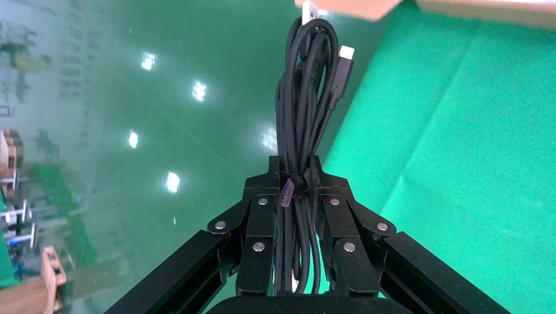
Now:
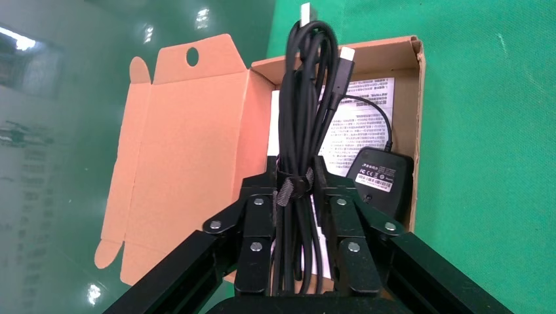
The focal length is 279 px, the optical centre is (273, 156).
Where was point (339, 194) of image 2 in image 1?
on the gripper
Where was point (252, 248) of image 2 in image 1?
on the gripper
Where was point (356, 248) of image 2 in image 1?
on the gripper
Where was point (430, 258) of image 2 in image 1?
on the gripper
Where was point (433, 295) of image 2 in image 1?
on the gripper
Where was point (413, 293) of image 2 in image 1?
on the gripper
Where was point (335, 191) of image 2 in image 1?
on the gripper
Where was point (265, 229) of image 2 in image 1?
on the gripper
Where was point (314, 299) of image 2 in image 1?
on the gripper
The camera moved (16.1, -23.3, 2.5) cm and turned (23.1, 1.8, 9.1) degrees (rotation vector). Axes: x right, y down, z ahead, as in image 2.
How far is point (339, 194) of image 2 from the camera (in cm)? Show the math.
Same point in image 1: it moves with the camera, so can't triangulate
Depth by eye ≈ 12.2 cm
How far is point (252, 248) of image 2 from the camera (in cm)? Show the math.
Same point in image 1: it moves with the camera, so can't triangulate
Depth by eye ≈ 9.1 cm
